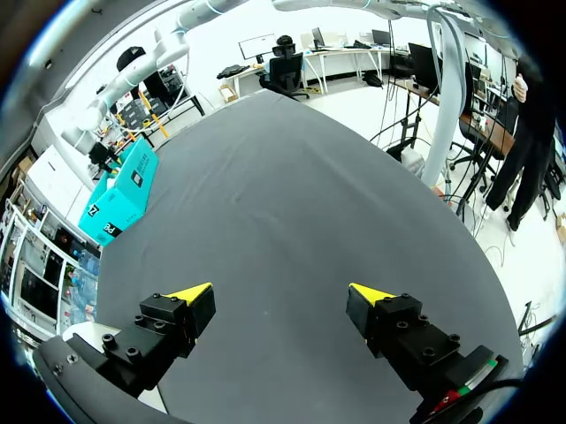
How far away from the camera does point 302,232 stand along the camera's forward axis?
0.318m

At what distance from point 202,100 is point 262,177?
307.2 cm

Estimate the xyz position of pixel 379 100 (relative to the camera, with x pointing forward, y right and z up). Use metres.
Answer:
(2.110, 1.471, 1.744)

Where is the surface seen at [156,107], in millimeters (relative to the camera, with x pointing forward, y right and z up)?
(1903, -1818, 1587)

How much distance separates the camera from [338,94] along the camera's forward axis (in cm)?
244.1

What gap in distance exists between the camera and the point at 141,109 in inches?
72.75

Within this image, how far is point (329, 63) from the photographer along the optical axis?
105.29 inches

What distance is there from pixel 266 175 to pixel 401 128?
197.9 cm

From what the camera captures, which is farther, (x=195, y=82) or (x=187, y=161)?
(x=195, y=82)

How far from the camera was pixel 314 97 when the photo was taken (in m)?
2.496

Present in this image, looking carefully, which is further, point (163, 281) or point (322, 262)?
point (163, 281)

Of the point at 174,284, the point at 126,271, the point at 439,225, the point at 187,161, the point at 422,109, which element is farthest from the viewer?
the point at 422,109

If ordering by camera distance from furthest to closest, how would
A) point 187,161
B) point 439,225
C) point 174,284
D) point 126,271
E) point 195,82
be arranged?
point 195,82
point 187,161
point 126,271
point 174,284
point 439,225

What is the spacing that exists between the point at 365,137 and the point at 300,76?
1304 mm

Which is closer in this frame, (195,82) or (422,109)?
(422,109)

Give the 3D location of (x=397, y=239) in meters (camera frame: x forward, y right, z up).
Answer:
(0.262, 0.189, -0.038)

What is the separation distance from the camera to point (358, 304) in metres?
0.091

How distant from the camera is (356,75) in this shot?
300.5cm

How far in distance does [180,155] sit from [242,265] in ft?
1.940

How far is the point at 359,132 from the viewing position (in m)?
1.693

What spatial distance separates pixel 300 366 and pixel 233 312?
134 millimetres

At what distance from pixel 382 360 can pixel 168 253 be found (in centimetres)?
46.0

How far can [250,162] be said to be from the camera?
47.7 centimetres
